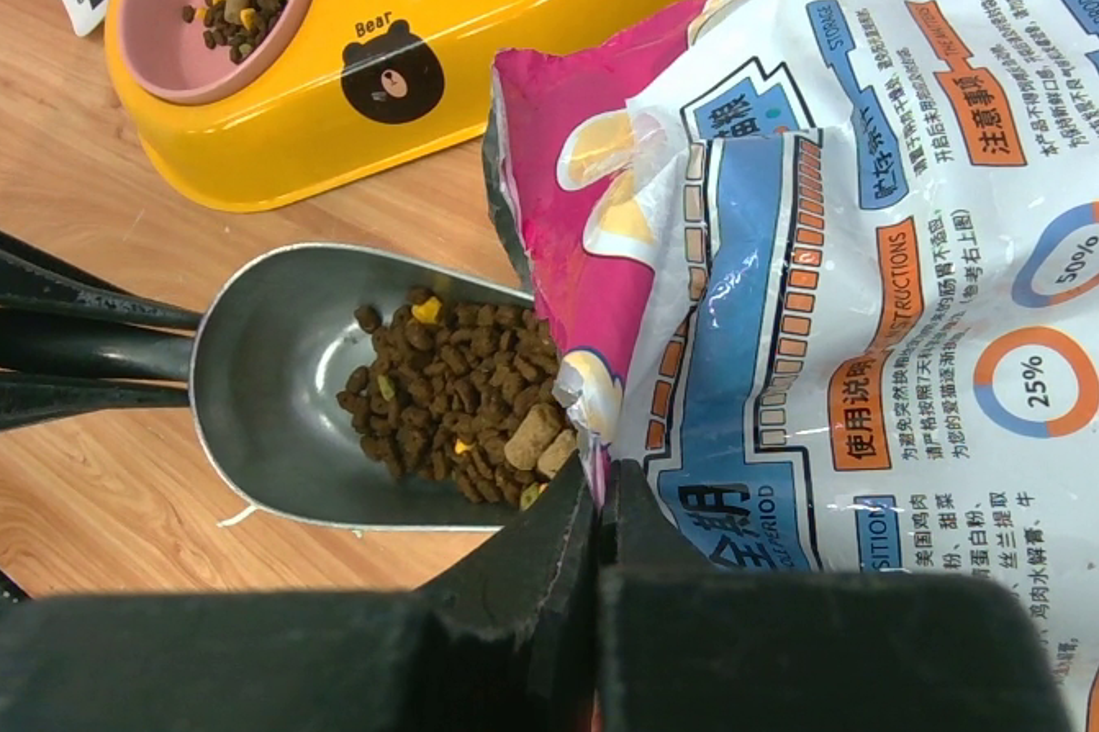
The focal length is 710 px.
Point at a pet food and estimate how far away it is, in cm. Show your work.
Position in the image: (454, 411)
Edges: (444, 481), (478, 305)
Size in pixels = √((478 - 444)² + (481 - 305)²) = 179 px
True size ≈ 5.5 cm
Distance = focal length × true size / size in pixels = 710 × 5.5 / 179 = 21.8 cm
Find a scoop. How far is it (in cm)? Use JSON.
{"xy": [275, 347], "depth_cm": 22.2}
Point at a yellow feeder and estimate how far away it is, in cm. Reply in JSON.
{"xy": [367, 97], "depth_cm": 34.4}
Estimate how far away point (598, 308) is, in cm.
13.3
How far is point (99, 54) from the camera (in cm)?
44.7
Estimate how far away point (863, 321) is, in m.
0.148
